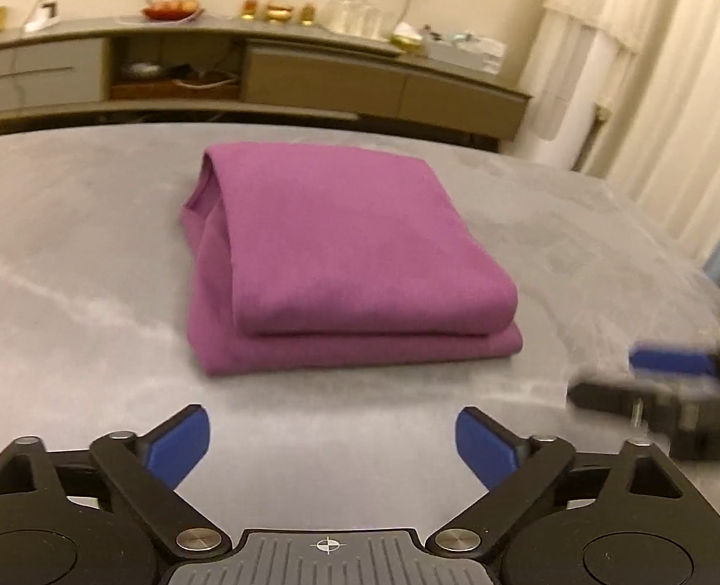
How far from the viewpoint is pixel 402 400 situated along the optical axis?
25.8 centimetres

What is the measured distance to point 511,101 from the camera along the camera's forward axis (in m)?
1.690

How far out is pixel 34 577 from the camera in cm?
4.1

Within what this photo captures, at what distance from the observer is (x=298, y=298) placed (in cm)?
24.4

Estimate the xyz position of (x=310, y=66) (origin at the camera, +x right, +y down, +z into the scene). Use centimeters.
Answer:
(-16.0, -78.2, 137.6)

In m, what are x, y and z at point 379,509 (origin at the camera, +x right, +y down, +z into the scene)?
(0.011, 0.108, 0.202)

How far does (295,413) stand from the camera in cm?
23.2

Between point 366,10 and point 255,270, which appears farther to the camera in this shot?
point 366,10

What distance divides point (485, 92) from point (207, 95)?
3.557 ft

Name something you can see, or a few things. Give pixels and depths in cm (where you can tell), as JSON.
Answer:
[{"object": "grey table", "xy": [1, 296], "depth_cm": 23.0}, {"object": "long low cabinet", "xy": [236, 72]}, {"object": "purple garment", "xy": [336, 260], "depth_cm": 27.2}]

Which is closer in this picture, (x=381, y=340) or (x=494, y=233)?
(x=381, y=340)

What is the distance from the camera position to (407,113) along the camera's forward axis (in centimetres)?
160.4

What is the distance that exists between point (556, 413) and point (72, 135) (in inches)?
22.43

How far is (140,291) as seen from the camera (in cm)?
27.0

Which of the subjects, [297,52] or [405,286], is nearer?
[405,286]

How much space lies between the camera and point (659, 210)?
1657 mm

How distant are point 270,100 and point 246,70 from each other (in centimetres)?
14.2

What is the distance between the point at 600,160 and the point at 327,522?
227.6 cm
